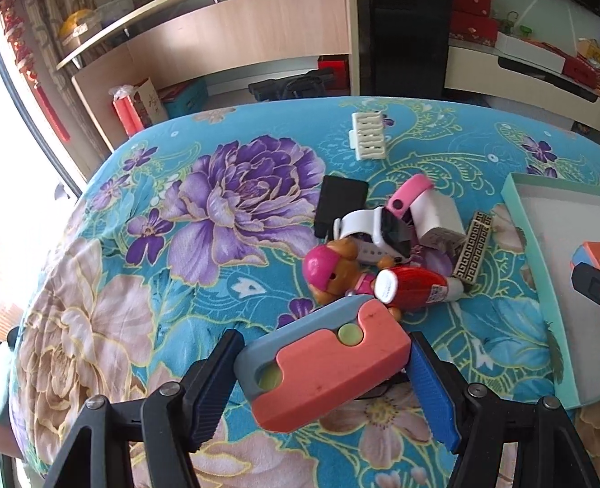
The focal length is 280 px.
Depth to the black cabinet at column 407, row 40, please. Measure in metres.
Close to 0.879m.

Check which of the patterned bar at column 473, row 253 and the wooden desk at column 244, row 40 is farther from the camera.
It would be the wooden desk.

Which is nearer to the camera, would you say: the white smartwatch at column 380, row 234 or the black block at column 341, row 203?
That would be the white smartwatch.

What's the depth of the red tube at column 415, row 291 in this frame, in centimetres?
Approximately 16.3cm.

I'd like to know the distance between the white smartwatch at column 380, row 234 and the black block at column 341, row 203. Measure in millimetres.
I get 57mm.

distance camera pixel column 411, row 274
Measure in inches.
Approximately 6.5in.

